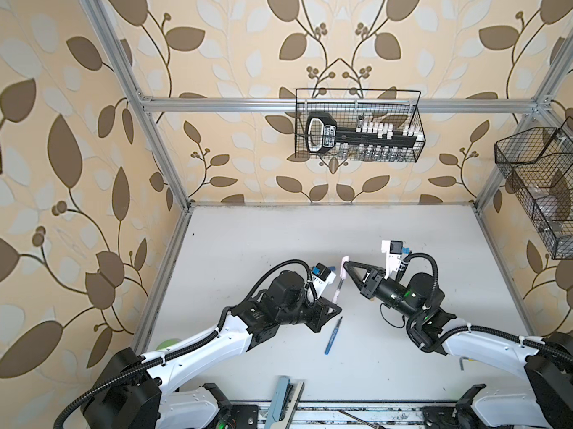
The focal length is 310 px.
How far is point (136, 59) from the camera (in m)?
0.854
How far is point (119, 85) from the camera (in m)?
0.876
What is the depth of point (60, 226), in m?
0.666
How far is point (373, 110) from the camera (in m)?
0.927
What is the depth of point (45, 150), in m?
0.635
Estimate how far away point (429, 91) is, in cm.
91.4
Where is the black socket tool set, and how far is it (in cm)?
(322, 133), 84.8 cm
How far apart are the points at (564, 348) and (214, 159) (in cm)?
106.2
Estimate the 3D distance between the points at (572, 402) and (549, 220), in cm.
46.5
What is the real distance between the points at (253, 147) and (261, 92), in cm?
19.6
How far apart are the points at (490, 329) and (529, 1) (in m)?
0.790
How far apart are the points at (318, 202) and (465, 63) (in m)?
0.656
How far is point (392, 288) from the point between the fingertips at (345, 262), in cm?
12.9
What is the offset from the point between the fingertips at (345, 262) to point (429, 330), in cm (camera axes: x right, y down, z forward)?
15.9, 13.0, -12.5
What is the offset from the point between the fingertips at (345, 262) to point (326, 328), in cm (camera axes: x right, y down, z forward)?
-3.9, 20.8, 14.3
